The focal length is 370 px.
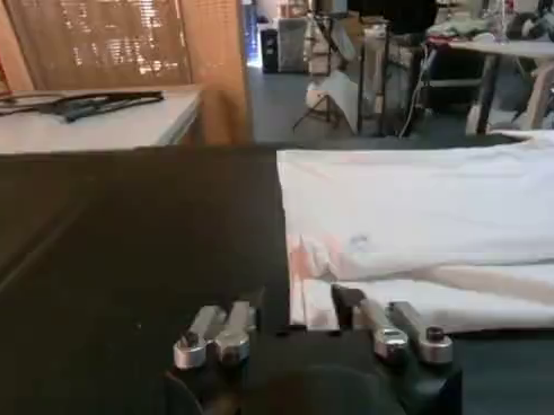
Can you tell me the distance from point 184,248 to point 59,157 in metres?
0.371

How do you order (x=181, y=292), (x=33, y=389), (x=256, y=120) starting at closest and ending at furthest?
1. (x=33, y=389)
2. (x=181, y=292)
3. (x=256, y=120)

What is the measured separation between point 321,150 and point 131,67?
0.930 meters

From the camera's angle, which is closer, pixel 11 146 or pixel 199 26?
pixel 11 146

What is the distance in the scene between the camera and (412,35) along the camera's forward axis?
7.224 ft

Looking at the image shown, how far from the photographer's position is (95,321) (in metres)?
0.260

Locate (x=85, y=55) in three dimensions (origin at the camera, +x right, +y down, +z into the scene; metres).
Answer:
(-0.613, -0.485, 1.203)

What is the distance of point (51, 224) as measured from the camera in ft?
1.271

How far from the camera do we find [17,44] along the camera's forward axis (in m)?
1.154

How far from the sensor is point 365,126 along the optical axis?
327.9 cm

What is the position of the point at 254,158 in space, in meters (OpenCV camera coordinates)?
(-0.032, -0.070, 0.538)

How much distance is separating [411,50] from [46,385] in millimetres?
2297

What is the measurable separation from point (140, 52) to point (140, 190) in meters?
0.924

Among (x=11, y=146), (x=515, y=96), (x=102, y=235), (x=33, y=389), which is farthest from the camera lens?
(x=515, y=96)

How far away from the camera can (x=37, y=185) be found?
484 mm

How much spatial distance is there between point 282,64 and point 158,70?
5.265 meters

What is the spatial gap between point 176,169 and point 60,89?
0.991 metres

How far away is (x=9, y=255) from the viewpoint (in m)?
0.341

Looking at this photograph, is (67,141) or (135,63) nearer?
(67,141)

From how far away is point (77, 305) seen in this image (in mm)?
277

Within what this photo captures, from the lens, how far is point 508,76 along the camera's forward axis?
2672 millimetres

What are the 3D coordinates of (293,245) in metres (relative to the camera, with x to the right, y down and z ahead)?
(0.015, 0.033, 0.325)

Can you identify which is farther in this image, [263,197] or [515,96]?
[515,96]
